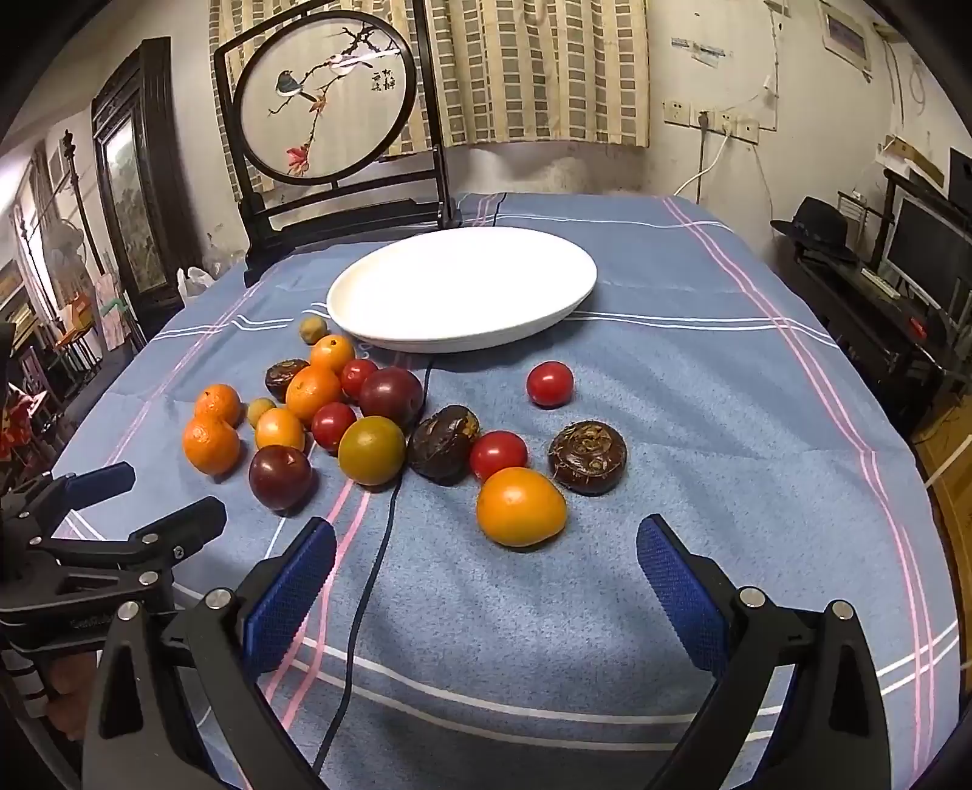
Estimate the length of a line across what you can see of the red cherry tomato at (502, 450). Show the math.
Physical span: about 3.0 cm
Opposite edges: (469, 463), (524, 443)
Span in the image = sqrt((524 - 469)^2 + (463 - 443)^2) = 59 px
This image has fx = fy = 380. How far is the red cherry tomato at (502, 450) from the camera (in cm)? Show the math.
Depth = focal length * physical span / span in the image = 380 * 3.0 / 59 = 19.3 cm
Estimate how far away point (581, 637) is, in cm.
13.6
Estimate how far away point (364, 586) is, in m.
0.16
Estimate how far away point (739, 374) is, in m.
0.24
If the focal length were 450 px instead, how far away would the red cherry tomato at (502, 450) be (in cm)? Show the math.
Depth = focal length * physical span / span in the image = 450 * 3.0 / 59 = 22.9 cm
